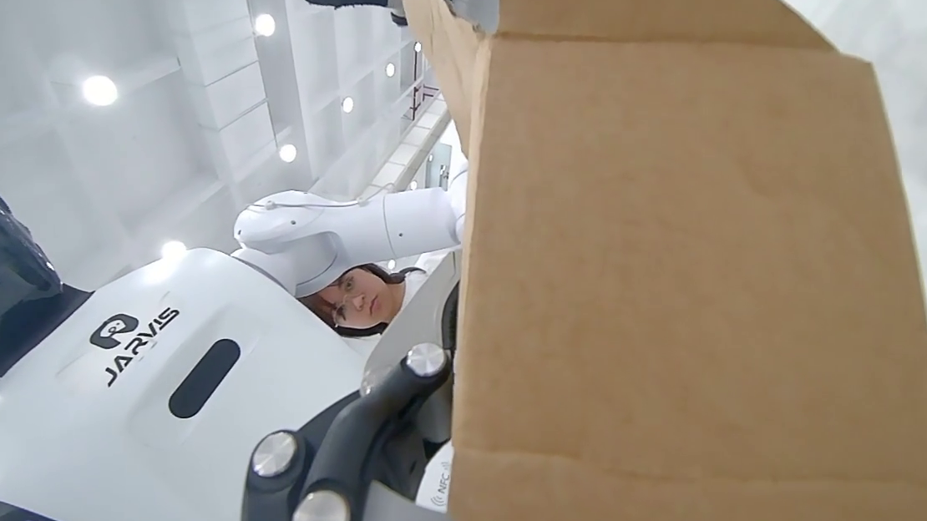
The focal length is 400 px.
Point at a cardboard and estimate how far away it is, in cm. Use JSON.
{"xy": [699, 495], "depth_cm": 4.7}
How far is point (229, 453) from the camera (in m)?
0.294
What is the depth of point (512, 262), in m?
0.060
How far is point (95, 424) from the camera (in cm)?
25.5
